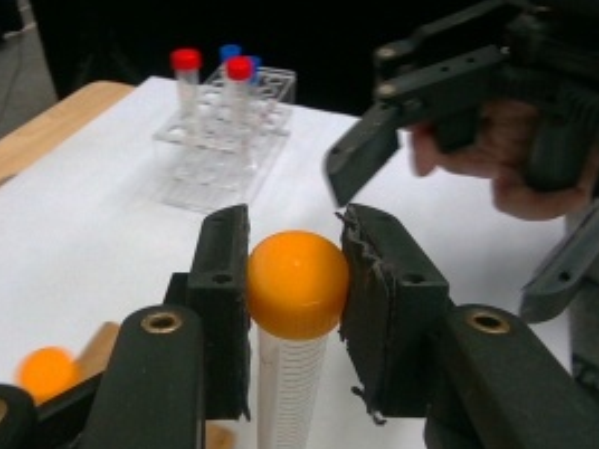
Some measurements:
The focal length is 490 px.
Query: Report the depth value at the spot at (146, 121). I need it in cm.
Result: ~55.2 cm
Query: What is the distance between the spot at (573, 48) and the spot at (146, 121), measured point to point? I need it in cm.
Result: ~46.1 cm
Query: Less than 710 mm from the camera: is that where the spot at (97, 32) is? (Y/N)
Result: N
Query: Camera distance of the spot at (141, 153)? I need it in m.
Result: ~0.501 m
